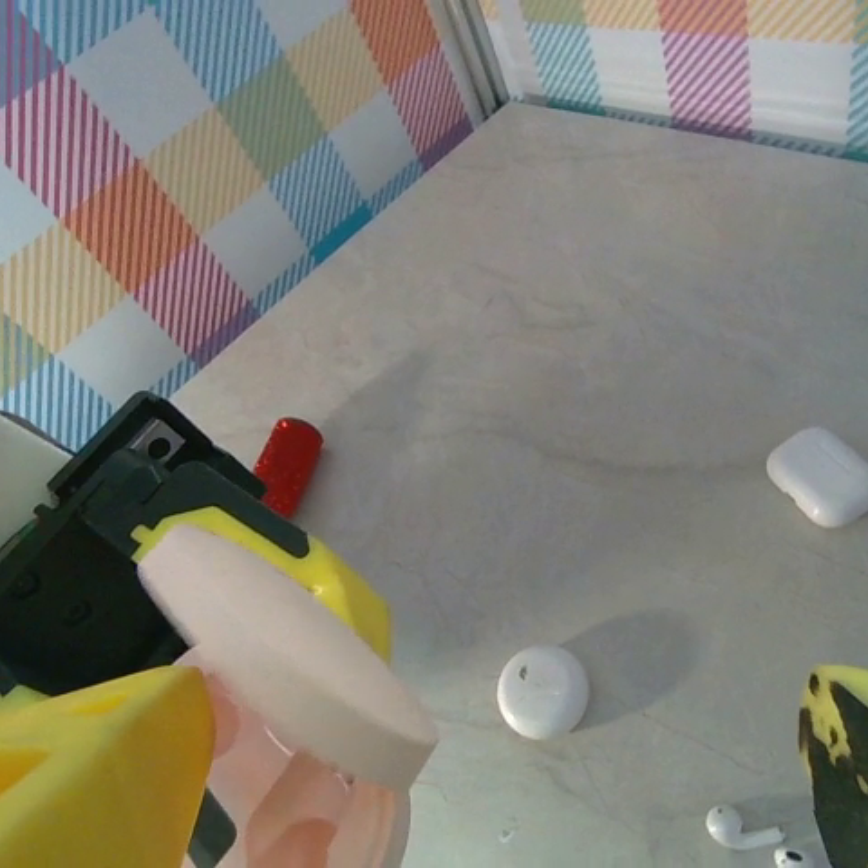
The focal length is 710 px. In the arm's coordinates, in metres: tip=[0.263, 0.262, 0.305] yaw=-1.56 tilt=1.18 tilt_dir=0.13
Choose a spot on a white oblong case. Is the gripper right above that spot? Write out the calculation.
White oblong case: at (825, 478)
Going straight down, the gripper lands: below the picture
Offset right in the picture ~ 0.107 m
Offset up in the picture ~ 0.202 m
Picture right, in the arm's axes = (cos(yaw), sin(yaw)) = (cos(-1.56), sin(-1.56)) = (0.011, -1.000)
Picture up, in the arm's axes = (-sin(yaw), cos(yaw)) = (1.000, 0.011)
Move = offset right * picture right + offset up * picture up = 0.107 * (0.011, -1.000) + 0.202 * (1.000, 0.011) = (0.203, -0.105) m
Target = tip + move = (0.263, 0.262) + (0.203, -0.105) = (0.466, 0.157) m
Distance to move = sqrt(0.203**2 + (-0.105)**2) = 0.229 m
Lined up (within 0.02 m)? 0.229 >= 0.02, so no
